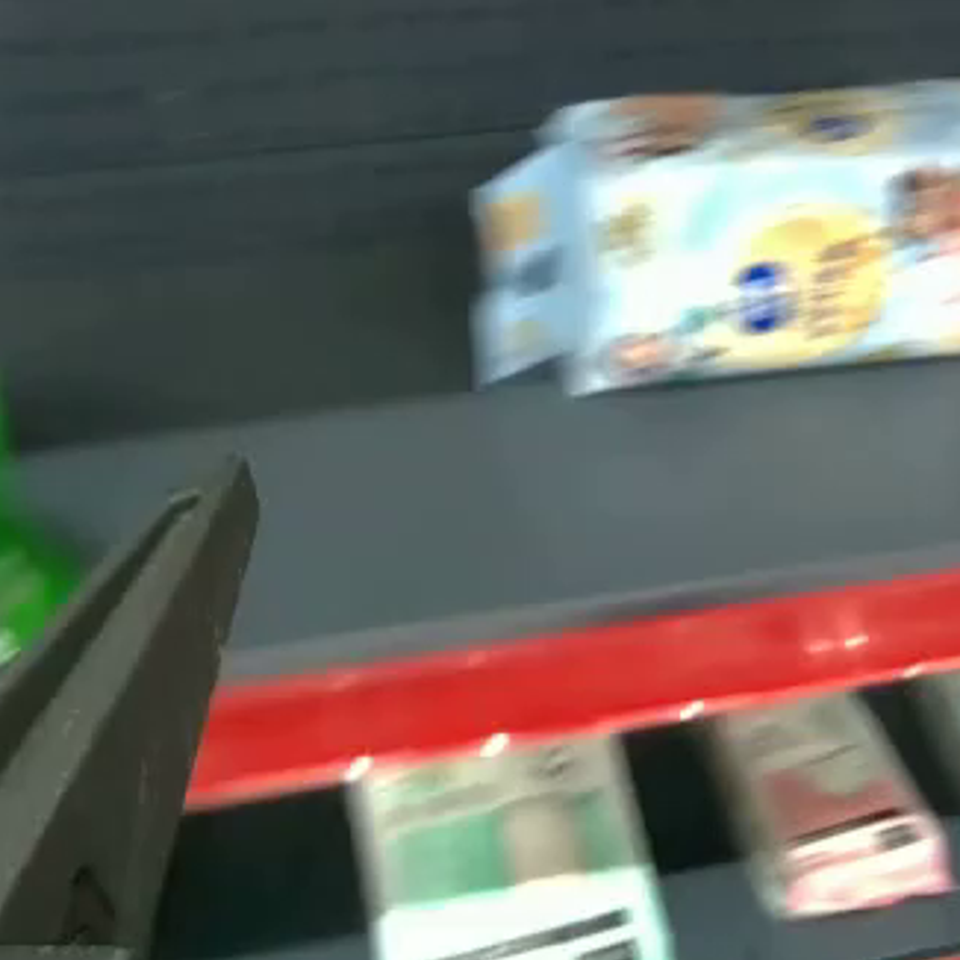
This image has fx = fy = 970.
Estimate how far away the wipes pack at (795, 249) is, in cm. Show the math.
Actual size: about 11.2 cm
Endpoints: (780, 95), (808, 367)
Size in the image = sqrt((808 - 780)^2 + (367 - 95)^2) = 273 px
Depth = focal length * actual size / size in the image = 970 * 11.2 / 273 = 39.8 cm
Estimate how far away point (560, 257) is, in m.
0.41
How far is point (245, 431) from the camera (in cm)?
45.1
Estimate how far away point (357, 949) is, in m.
0.67
